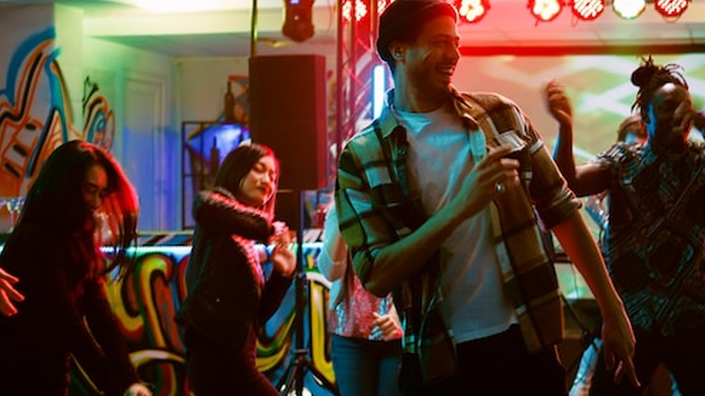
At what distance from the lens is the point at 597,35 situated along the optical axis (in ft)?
40.4

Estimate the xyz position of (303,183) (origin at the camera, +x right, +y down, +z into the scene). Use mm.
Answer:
(-272, -80, 6294)

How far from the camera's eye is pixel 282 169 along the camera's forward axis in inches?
248

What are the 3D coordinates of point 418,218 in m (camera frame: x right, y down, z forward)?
(0.14, 0.04, 2.40)

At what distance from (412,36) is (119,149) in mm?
12252

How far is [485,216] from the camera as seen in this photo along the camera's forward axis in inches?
93.8

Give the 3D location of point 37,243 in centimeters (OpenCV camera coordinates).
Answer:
(-87, 13, 313)

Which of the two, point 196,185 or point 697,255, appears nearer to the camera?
point 697,255

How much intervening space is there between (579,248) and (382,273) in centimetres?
45

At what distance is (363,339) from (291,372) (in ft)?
6.40

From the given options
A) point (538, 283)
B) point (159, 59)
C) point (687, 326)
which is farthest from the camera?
point (159, 59)

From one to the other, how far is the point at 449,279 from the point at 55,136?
35.0 ft

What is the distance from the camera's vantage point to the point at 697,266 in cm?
393

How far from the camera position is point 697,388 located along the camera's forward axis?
12.4ft

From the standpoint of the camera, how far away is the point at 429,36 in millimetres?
2409

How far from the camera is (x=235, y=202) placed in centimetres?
429

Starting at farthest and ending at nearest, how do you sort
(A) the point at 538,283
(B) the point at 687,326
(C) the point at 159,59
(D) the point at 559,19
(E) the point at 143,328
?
1. (C) the point at 159,59
2. (D) the point at 559,19
3. (E) the point at 143,328
4. (B) the point at 687,326
5. (A) the point at 538,283

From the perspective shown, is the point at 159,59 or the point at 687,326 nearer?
the point at 687,326

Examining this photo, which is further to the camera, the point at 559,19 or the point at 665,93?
the point at 559,19

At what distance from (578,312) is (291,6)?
13.3ft

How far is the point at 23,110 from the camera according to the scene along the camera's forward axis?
12.6 metres

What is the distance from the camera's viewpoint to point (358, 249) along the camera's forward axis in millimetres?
2427

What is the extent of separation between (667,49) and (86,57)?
719cm
